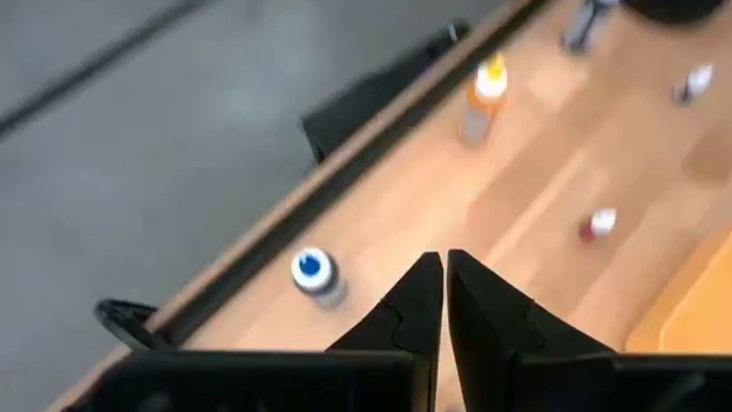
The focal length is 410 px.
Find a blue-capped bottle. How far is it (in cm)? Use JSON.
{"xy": [317, 276], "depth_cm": 28.9}
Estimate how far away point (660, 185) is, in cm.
43.9
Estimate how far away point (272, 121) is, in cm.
133.0
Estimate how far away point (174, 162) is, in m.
1.261
